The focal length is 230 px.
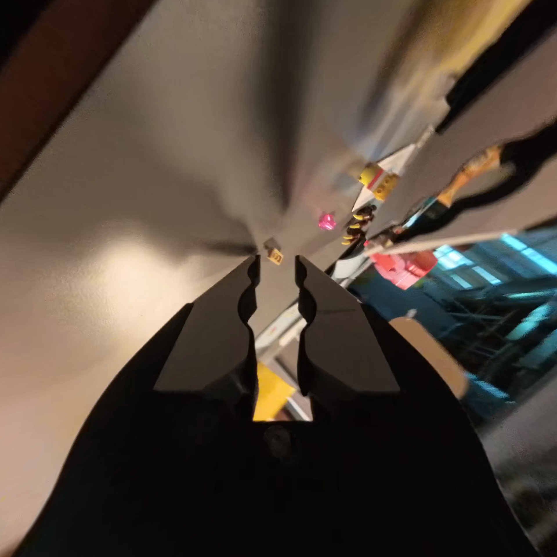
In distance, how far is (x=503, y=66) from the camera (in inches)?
3.44

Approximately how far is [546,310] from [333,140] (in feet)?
17.441

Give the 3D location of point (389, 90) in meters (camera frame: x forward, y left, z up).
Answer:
(0.122, -0.058, 0.098)

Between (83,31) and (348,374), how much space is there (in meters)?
0.098

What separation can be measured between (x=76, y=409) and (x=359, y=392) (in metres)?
0.167

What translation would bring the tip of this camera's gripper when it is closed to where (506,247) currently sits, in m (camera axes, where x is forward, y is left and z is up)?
(4.563, -4.611, 0.610)

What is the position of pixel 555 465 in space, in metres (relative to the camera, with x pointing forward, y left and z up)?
(2.002, -2.370, -1.602)

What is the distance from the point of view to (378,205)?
280mm

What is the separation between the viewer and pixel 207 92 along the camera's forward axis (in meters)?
0.064

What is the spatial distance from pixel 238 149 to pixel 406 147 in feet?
0.592

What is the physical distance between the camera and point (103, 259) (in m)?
0.080

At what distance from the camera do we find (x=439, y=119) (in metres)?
0.206

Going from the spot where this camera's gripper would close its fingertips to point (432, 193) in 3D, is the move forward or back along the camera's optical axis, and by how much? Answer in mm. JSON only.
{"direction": "back", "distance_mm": 36}

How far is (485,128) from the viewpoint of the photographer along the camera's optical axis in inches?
3.84

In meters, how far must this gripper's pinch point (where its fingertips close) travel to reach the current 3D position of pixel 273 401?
0.401

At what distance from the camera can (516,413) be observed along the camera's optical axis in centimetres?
221.9

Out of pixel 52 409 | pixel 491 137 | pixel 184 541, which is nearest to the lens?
pixel 184 541

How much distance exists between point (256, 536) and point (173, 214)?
8.9 cm

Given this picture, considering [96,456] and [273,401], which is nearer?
[96,456]

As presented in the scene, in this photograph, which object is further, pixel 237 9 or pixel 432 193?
pixel 432 193

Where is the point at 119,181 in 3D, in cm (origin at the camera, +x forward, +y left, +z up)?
(6.6, 4.5, 2.7)

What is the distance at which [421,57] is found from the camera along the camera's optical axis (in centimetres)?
12.0

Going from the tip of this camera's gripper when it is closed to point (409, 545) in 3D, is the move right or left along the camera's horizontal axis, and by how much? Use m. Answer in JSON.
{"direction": "right", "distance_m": 0.021}

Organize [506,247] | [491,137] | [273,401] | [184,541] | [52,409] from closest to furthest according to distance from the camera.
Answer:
[184,541]
[491,137]
[52,409]
[273,401]
[506,247]

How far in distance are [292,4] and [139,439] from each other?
0.116 m

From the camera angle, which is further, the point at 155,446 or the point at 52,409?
the point at 52,409

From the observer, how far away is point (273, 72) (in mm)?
72
